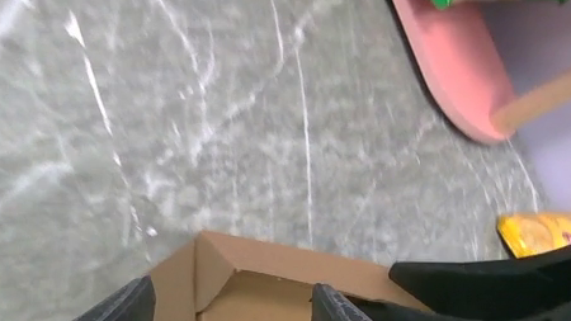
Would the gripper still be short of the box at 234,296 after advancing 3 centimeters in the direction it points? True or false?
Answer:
true
